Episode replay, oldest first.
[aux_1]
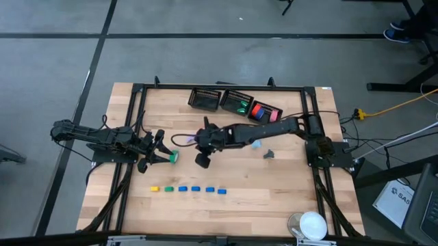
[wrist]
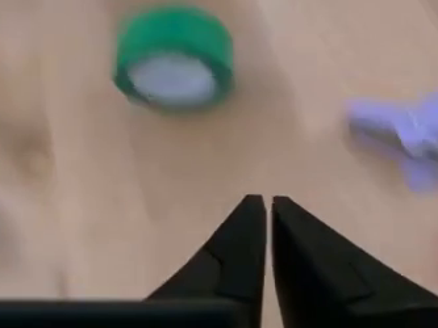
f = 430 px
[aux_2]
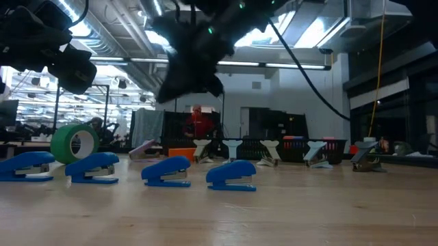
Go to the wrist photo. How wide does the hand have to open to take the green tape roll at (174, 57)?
The real-world width of the green tape roll at (174, 57) is close to 5.5 centimeters.
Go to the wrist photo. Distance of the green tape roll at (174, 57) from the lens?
The green tape roll at (174, 57) lies at roughly 20.0 centimeters from the camera.
